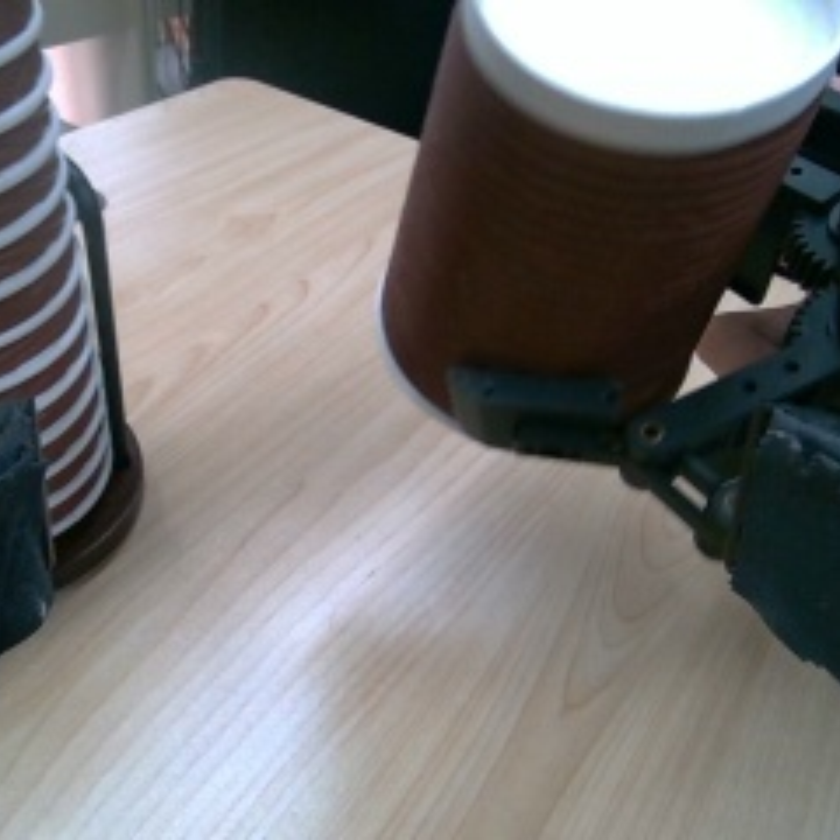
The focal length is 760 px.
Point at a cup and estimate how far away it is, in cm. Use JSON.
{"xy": [624, 110], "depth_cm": 12.4}
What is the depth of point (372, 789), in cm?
22.8
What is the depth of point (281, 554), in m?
0.288
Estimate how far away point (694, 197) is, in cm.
13.4
